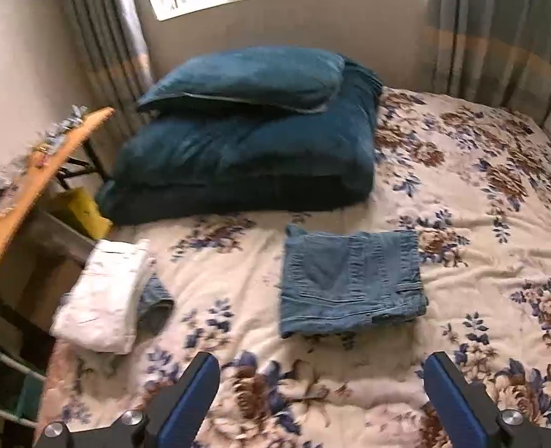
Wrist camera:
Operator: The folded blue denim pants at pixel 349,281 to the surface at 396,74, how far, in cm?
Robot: ~130.8 cm
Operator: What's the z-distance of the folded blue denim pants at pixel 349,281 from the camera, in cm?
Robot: ~54.5 cm
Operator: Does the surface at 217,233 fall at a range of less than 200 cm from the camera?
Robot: Yes
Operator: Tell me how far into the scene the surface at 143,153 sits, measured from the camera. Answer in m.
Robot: ~0.829 m
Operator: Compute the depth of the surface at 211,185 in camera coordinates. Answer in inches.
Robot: ~32.1 in
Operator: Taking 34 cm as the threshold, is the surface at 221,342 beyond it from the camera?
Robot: Yes
